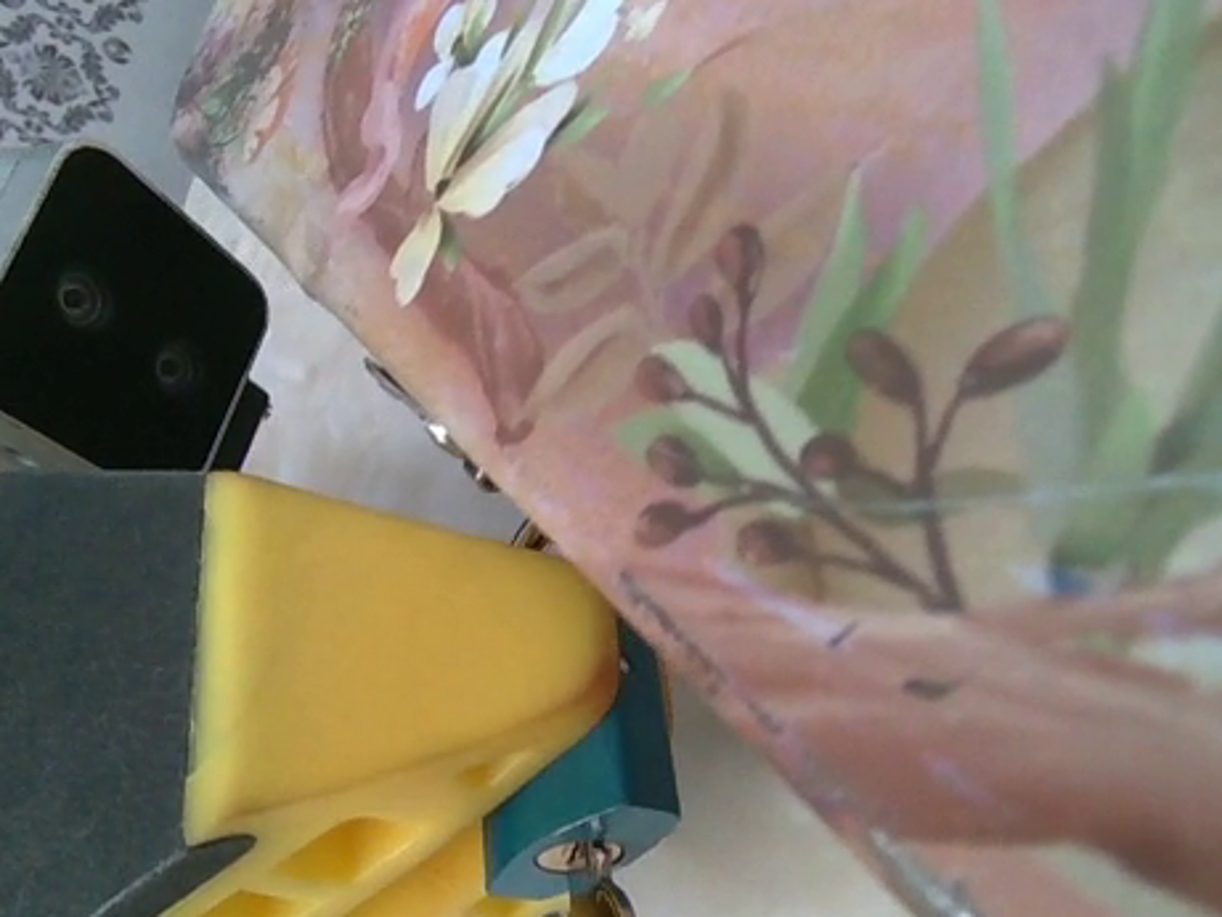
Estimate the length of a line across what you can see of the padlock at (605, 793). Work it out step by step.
Actual span ≈ 1.4 cm
Edges: (556, 758), (667, 836)
Apparent span = sqrt((667 - 556)^2 + (836 - 758)^2) = 136 px
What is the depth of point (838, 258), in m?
0.066
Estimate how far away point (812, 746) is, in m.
0.059
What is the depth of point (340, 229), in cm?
11.8
